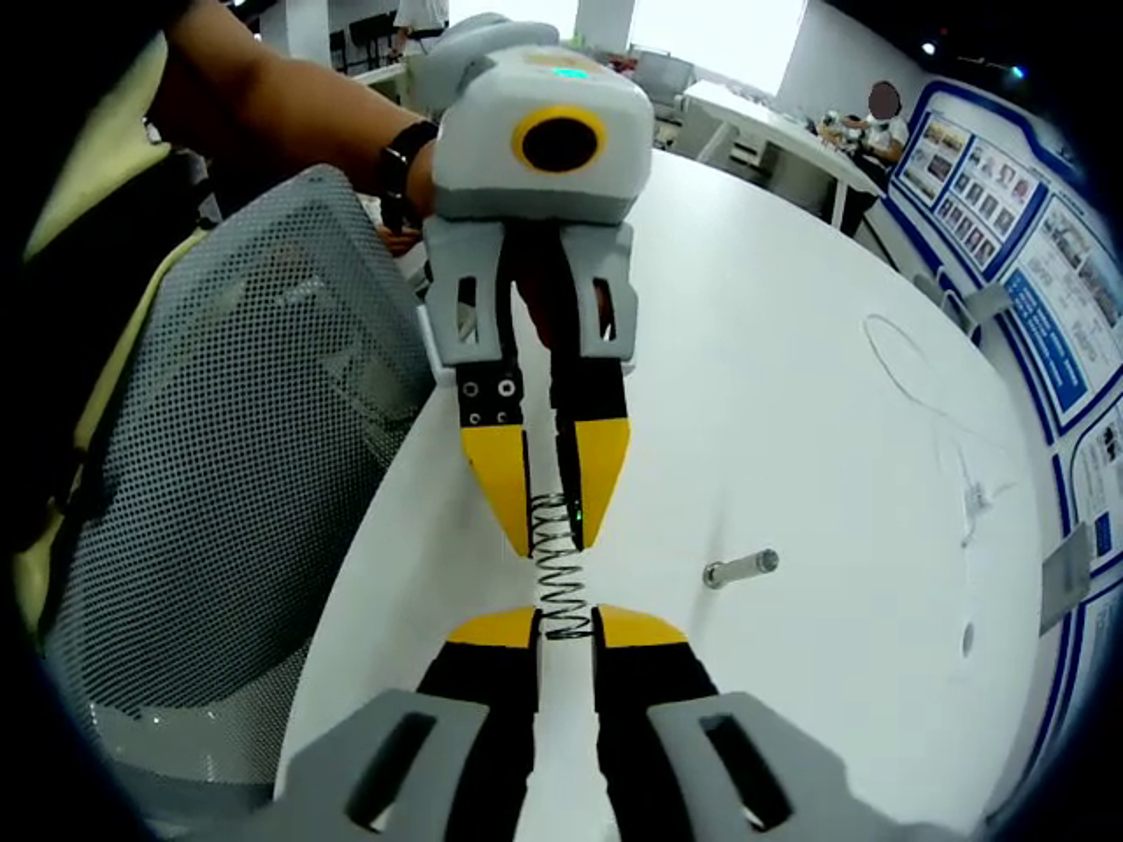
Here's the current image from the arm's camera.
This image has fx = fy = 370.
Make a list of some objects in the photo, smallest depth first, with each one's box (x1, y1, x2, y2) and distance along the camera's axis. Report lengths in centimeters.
1. black wristband: [381, 121, 439, 233]; 14.6 cm
2. silver metal cylinder: [702, 549, 779, 589]; 18.7 cm

